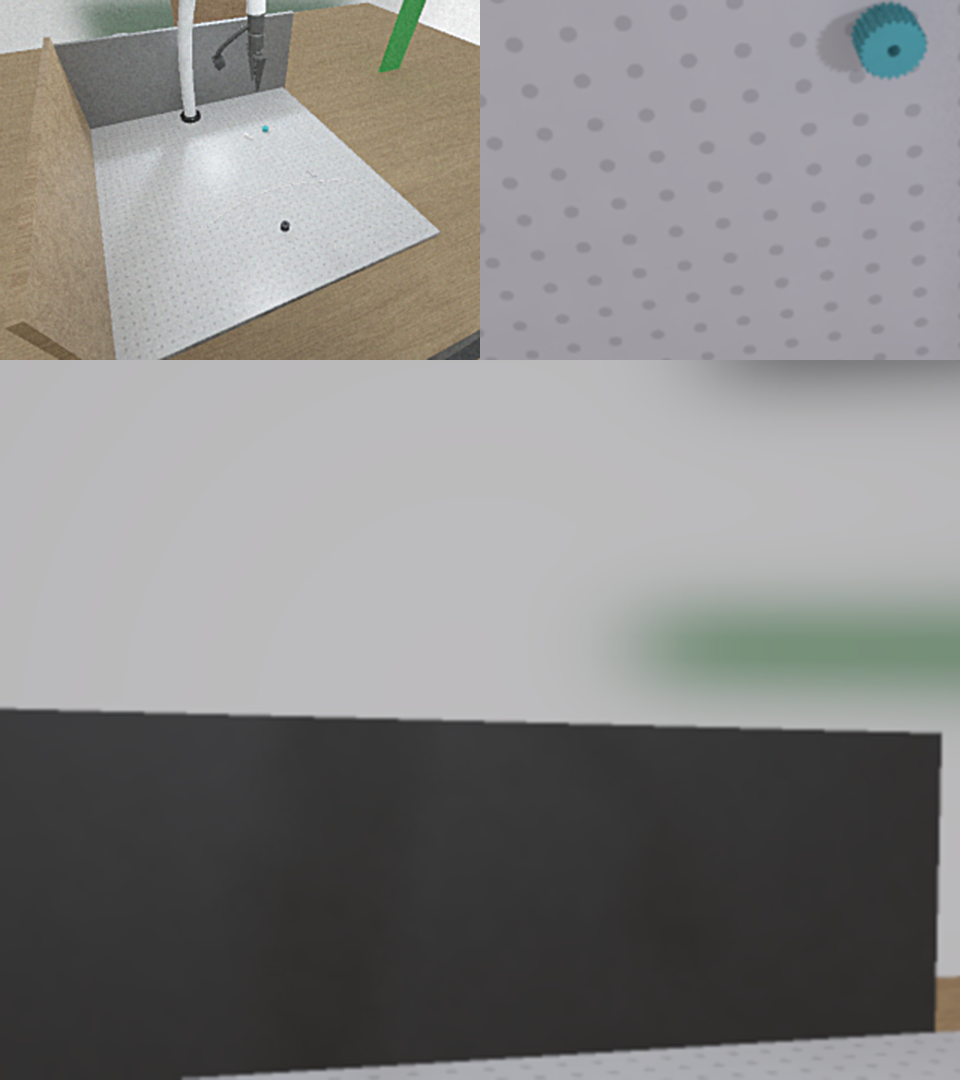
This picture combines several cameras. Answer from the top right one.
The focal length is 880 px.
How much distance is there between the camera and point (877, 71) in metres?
0.391

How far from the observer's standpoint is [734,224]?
46.3 centimetres

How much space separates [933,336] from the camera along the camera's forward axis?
0.530m

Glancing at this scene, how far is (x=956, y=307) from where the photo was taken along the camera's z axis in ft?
1.691

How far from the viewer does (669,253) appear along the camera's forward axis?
0.472 m

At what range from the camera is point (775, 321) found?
1.676ft
